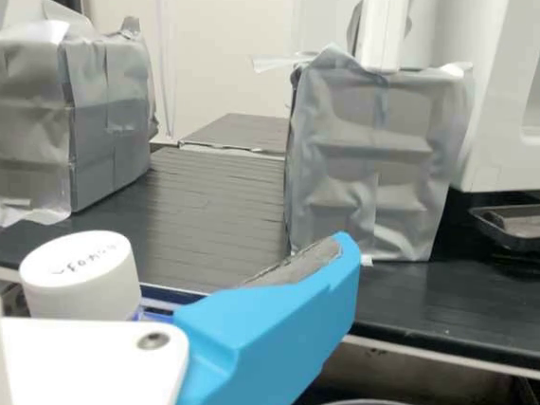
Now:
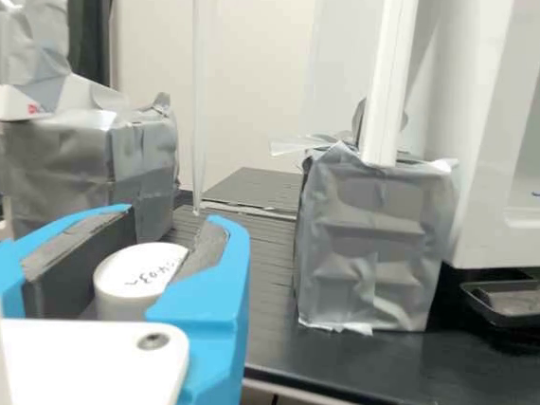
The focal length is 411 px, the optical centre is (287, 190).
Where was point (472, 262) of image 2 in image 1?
[482, 184]
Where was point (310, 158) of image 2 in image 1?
[299, 70]
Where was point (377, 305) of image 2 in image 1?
[378, 234]
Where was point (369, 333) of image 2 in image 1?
[369, 264]
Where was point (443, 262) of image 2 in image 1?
[451, 186]
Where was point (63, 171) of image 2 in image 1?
[13, 96]
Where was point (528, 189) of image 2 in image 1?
[539, 113]
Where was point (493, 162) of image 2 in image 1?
[510, 67]
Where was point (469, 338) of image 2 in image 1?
[478, 266]
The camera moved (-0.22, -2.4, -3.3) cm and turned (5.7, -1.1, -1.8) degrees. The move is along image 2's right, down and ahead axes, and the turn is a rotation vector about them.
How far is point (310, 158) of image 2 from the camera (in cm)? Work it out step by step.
Same point in image 1: (299, 70)
Lens distortion: small
Without the rotation = (299, 70) rotated by (-5.7, 1.1, 1.8) degrees = (310, 114)
Disparity in y = 114 - 158 = -44 px
Pixels from centre = 114 - 190 = -76 px
Depth = (focal length · move down - pixels from centre · move ahead) / disparity = (411 · (-2.4) - (-76) · (-3.3)) / (-44) = (-986.4 - 250.8) / (-44) = -1237.2 / (-44) = 28.1 cm
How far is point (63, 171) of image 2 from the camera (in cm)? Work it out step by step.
Same point in image 1: (13, 96)
Lens distortion: too large to triangulate
Depth ≈ 30.6 cm
